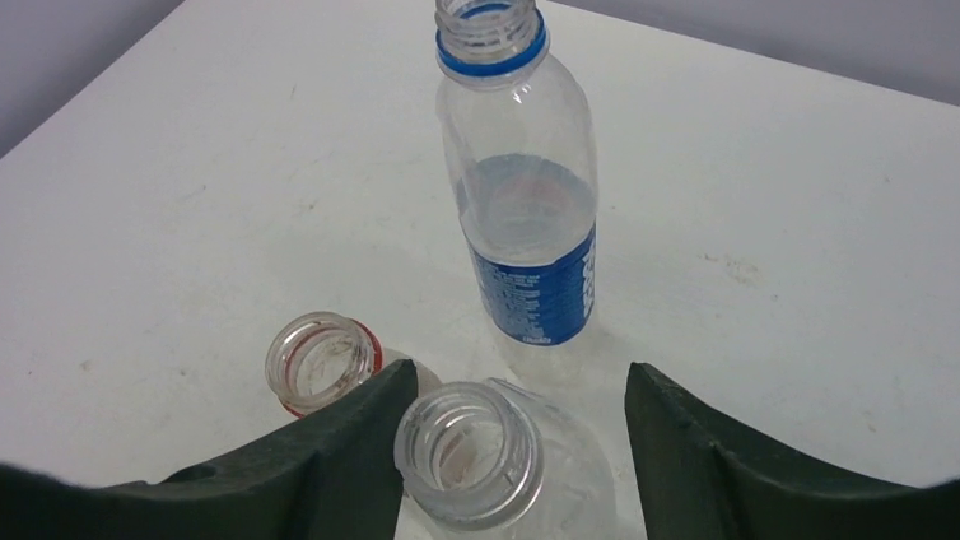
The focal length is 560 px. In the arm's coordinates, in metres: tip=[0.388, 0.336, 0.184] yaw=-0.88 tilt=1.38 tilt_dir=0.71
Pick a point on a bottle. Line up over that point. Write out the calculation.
Bottle: at (515, 117)
Where the gripper would land: (555, 495)
Offset right in the picture: about 0.000 m
Offset up in the picture: about 0.072 m
Picture right, in the arm's axes = (cos(yaw), sin(yaw)) = (cos(-0.88), sin(-0.88)) = (0.637, -0.771)
Picture up, in the arm's axes = (-sin(yaw), cos(yaw)) = (0.771, 0.637)
Move = offset right * picture right + offset up * picture up = 0.000 * (0.637, -0.771) + 0.072 * (0.771, 0.637) = (0.056, 0.046) m
Target = tip + move = (0.388, 0.336) + (0.056, 0.046) = (0.444, 0.382) m
Length of the move = sqrt(0.056^2 + 0.046^2) = 0.072 m
Lined up before moving (within 0.02 m)? 0.072 >= 0.02, so no
